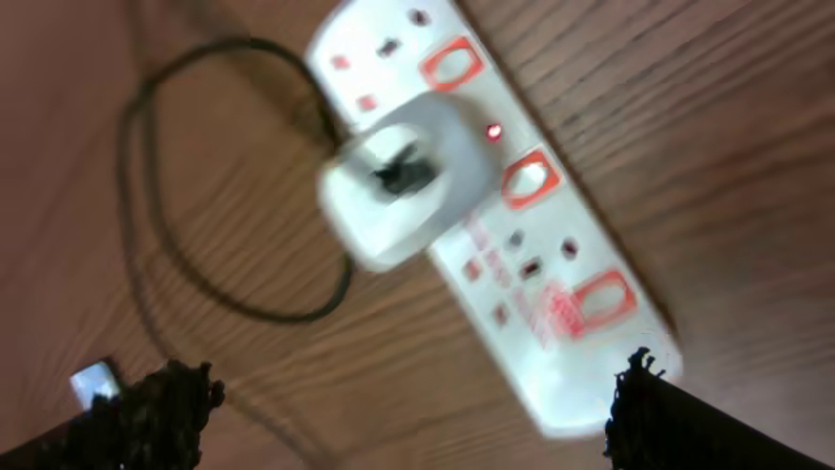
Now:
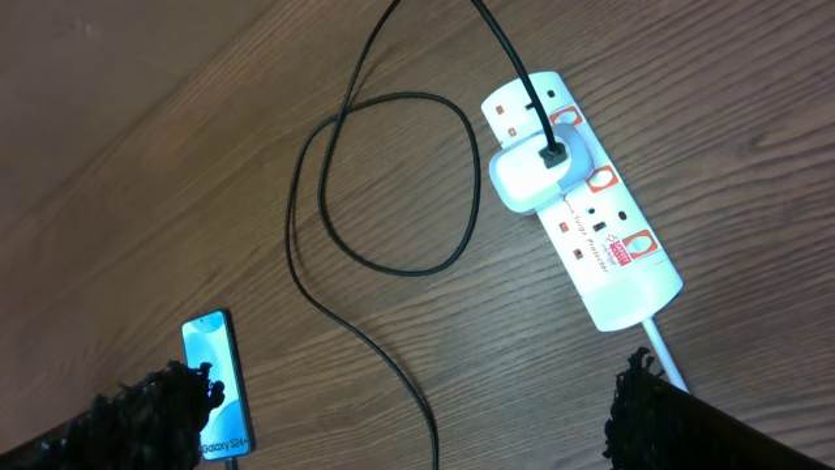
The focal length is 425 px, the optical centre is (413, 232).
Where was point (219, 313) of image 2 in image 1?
[101, 365]
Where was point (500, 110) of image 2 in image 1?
[341, 64]
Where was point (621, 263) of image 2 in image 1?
[573, 336]
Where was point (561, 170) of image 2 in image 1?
[431, 198]
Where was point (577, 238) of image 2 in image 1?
[495, 290]
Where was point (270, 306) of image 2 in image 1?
[151, 356]
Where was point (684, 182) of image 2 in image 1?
[689, 160]
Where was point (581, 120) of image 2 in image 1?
[481, 65]
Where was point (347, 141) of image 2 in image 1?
[168, 130]
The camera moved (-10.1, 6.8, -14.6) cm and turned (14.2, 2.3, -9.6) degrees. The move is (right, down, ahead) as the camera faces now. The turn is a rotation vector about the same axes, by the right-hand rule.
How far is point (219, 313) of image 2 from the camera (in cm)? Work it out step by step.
Match in image 1: (101, 365)
Lens distortion: small
Corrected for the turn = (101, 365) rotated by (-14.2, -2.3, 9.6) degrees = (9, 433)
Parallax in x = 9 - 219 = -210 px
Pixels from centre = 9 - 413 = -404 px
Depth = (focal length × move right - pixels from centre × move ahead) / parallax = (425 × (-10.1) - (-404) × (-14.6)) / (-210) = (-4292.5 - 5898.4) / (-210) = -10190.9 / (-210) = 48.5 cm
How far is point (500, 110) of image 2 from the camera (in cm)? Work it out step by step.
Match in image 1: (341, 64)
Lens distortion: small
Corrected for the turn = (341, 64) rotated by (-14.2, -2.3, 9.6) degrees = (348, 166)
Parallax in x = 348 - 500 = -152 px
Pixels from centre = 348 - 413 = -65 px
Depth = (focal length × move right - pixels from centre × move ahead) / parallax = (425 × (-10.1) - (-65) × (-14.6)) / (-152) = (-4292.5 - 949) / (-152) = -5241.5 / (-152) = 34.5 cm
